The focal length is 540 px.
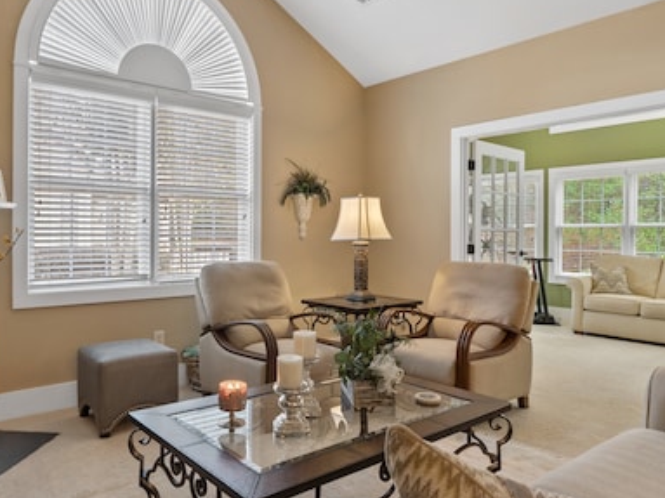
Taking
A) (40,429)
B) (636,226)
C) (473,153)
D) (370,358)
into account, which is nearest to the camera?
(370,358)

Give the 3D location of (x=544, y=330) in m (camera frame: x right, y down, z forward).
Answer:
(2.60, 1.01, 6.97)

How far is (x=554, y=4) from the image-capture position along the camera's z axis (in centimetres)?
378

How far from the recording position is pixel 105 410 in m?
2.96

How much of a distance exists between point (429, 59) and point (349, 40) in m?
0.71

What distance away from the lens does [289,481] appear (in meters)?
1.57

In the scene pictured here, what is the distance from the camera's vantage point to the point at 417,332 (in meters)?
4.00

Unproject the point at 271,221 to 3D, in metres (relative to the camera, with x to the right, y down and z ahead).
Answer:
(-0.53, -0.24, 4.53)

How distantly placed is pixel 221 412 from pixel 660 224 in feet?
22.1

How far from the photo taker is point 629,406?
3.88 meters

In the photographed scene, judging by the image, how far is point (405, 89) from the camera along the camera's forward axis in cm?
497

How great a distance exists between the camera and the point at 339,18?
4.47 metres

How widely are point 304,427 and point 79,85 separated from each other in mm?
2775

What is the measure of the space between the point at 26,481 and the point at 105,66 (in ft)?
8.58

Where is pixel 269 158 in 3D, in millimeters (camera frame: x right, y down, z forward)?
(-541, -766, 4492)

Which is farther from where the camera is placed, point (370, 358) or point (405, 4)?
point (405, 4)

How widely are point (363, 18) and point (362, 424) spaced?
3.48 m

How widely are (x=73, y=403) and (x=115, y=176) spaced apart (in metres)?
1.56

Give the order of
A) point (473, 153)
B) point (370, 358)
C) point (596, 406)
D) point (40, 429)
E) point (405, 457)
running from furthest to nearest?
point (473, 153)
point (596, 406)
point (40, 429)
point (370, 358)
point (405, 457)

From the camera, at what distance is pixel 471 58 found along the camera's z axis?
4481 mm

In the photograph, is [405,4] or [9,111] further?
[405,4]

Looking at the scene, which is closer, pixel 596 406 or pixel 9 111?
pixel 9 111

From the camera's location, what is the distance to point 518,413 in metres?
3.68
